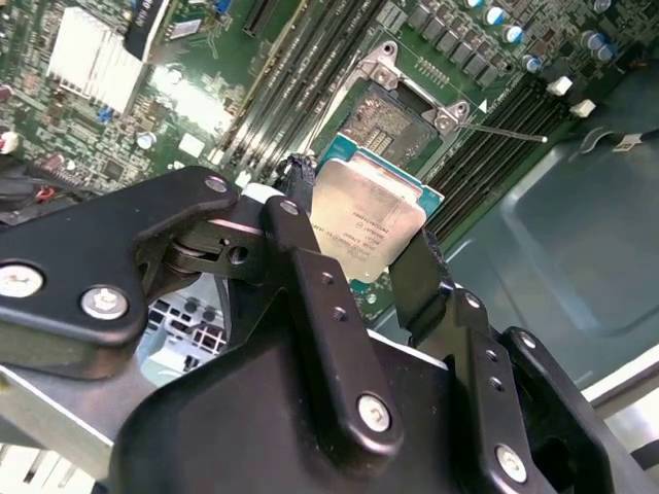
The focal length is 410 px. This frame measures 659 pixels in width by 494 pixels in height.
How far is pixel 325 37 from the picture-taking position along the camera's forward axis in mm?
223

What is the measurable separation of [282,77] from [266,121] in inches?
1.09

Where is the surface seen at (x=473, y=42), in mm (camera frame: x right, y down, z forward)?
(80, -111, 223)

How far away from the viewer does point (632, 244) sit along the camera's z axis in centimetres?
17.8

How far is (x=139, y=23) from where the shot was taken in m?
0.161

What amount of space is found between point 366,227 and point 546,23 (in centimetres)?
16.7

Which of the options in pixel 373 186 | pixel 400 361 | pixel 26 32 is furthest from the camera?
pixel 26 32

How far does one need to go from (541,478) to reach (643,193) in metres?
0.173

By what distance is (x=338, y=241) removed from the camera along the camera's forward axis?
0.155 meters

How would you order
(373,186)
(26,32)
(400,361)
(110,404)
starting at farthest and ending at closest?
(26,32), (373,186), (400,361), (110,404)

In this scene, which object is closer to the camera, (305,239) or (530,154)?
(305,239)

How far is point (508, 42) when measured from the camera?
0.717 ft

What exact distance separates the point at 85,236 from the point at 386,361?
0.064 meters

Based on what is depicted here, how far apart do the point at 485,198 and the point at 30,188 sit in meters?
0.304

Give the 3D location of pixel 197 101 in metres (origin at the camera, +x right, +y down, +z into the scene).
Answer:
(-0.079, -0.086, 0.245)

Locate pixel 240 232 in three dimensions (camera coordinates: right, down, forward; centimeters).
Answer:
(-2.2, -0.3, 10.4)

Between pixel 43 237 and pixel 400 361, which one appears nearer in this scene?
pixel 43 237

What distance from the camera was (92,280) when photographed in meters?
0.066

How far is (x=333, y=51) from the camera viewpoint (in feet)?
0.744

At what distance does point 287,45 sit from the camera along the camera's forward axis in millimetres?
226

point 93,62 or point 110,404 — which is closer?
point 110,404

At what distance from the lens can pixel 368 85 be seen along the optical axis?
0.774 feet

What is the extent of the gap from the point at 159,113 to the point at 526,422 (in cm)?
24.7
